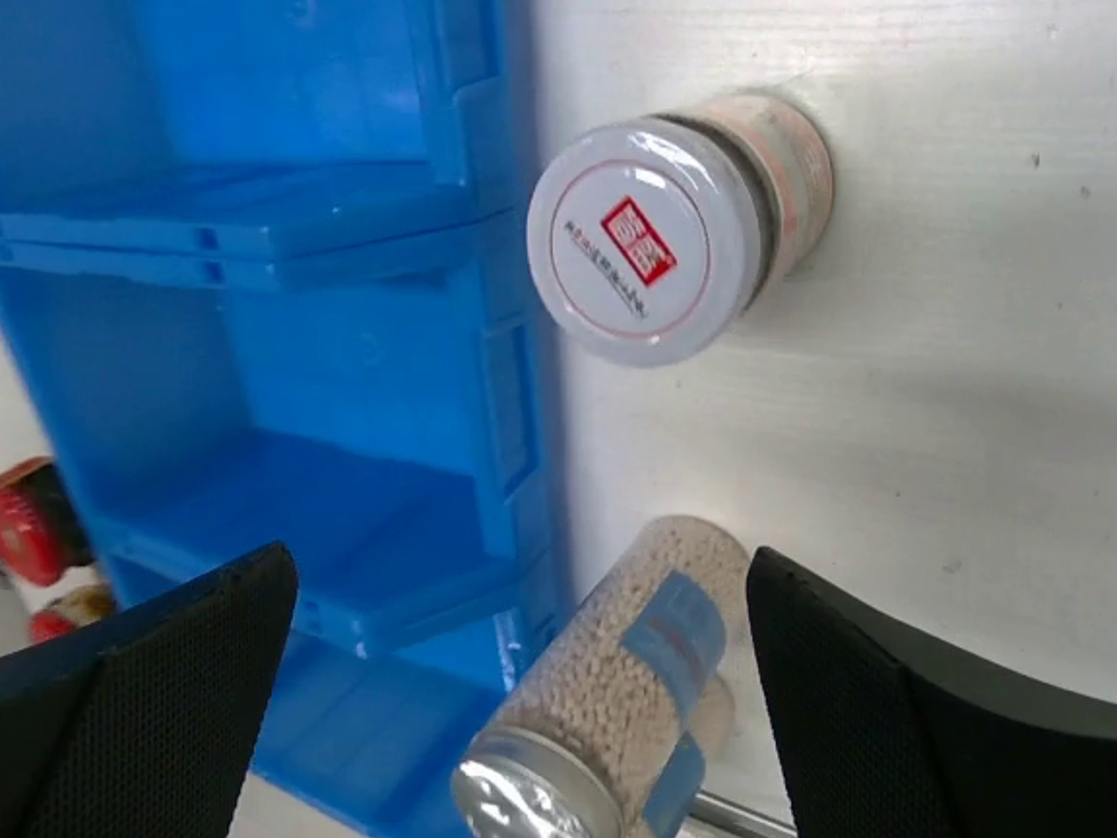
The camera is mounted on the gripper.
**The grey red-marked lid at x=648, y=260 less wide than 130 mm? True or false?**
True

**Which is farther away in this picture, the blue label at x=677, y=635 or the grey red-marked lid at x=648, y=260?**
The blue label

